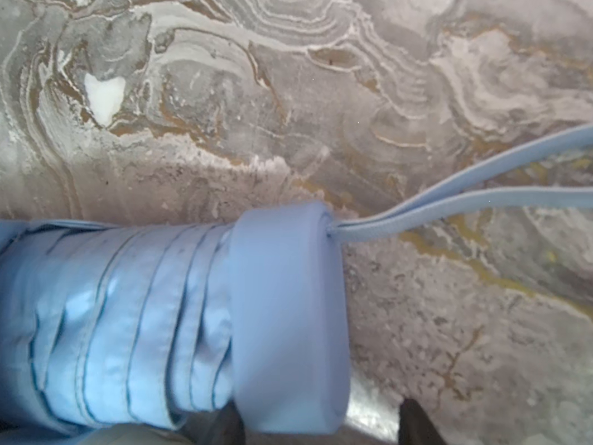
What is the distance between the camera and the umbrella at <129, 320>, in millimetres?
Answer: ~109 millimetres.
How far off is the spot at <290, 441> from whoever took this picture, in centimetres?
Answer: ~12.5 centimetres.
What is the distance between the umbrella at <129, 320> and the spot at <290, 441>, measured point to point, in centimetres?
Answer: ~6.3 centimetres.
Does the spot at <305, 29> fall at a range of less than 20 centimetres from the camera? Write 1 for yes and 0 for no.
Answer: 1
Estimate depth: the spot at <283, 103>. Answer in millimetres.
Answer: ~117 millimetres.
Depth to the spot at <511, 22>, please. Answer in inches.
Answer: ~3.5 inches.
